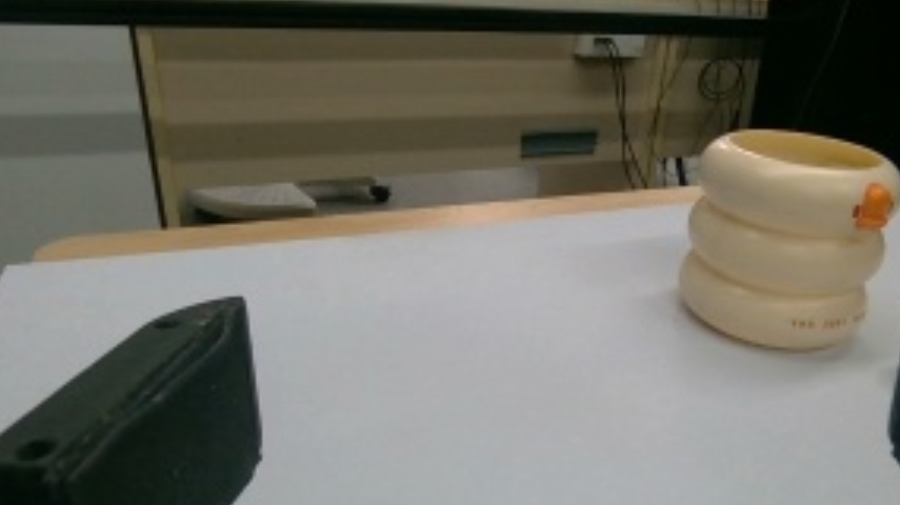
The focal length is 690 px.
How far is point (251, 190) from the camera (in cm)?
201.8
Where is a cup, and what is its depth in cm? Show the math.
Pixel: (797, 206)
Edges: (689, 220), (881, 258)
Size in pixels = sqrt((881 - 689)^2 + (258 - 220)^2) = 196 px
True size: about 9.7 cm
Distance = focal length * true size / size in pixels = 690 * 9.7 / 196 = 34.1 cm
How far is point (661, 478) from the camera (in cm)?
27.1
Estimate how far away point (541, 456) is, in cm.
27.9
